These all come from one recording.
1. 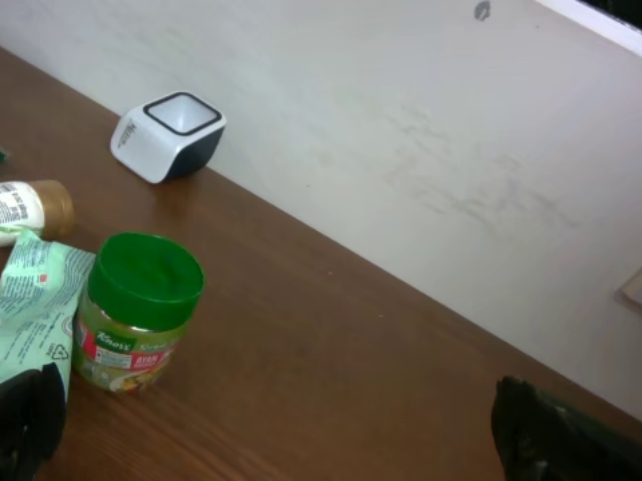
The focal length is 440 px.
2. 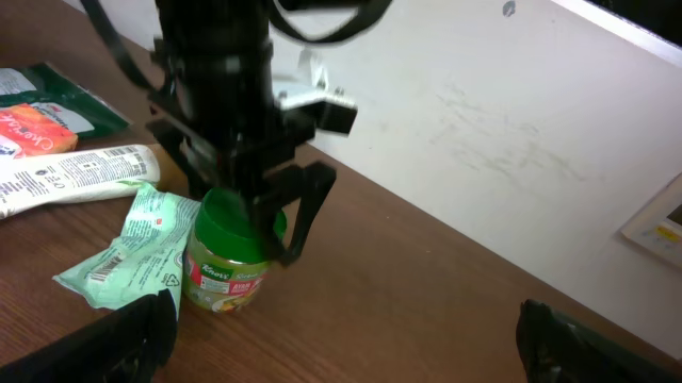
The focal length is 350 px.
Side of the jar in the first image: left.
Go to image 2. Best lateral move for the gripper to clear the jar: right.
